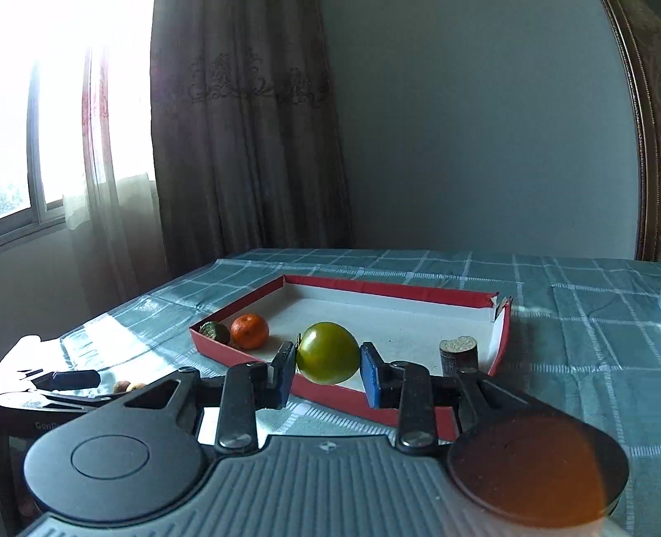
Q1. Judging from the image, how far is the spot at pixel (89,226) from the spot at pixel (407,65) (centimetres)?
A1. 127.7

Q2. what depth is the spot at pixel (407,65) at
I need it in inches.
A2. 38.9

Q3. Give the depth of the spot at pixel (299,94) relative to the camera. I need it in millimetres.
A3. 1154

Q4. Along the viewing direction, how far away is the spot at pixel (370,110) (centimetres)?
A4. 117.9

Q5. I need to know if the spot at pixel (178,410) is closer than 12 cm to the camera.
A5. yep

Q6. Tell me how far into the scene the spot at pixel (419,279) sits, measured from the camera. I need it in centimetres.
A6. 47.5

